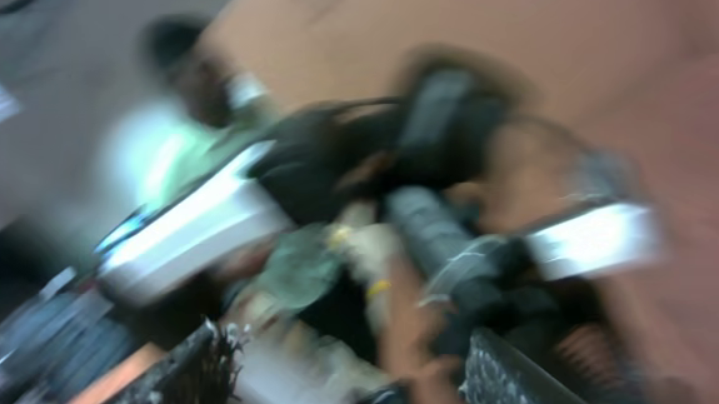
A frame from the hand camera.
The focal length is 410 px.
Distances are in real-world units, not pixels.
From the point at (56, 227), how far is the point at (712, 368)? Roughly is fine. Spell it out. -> three hundred ninety-one centimetres
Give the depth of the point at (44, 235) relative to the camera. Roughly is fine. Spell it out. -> three hundred nineteen centimetres
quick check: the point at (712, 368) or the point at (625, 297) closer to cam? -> the point at (712, 368)
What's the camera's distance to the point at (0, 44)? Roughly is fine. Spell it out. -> two hundred seventy-one centimetres
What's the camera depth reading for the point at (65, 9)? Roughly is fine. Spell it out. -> two hundred seventy-three centimetres
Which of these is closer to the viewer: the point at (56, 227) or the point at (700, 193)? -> the point at (700, 193)
